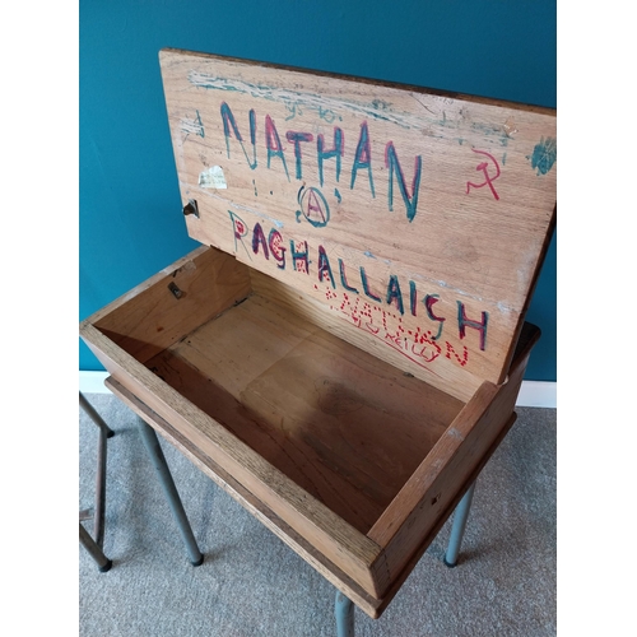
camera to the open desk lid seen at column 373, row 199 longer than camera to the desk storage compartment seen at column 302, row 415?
nope
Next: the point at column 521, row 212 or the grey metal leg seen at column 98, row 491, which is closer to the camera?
the point at column 521, row 212
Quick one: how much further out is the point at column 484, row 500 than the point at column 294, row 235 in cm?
53 cm
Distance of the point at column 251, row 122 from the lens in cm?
99 cm
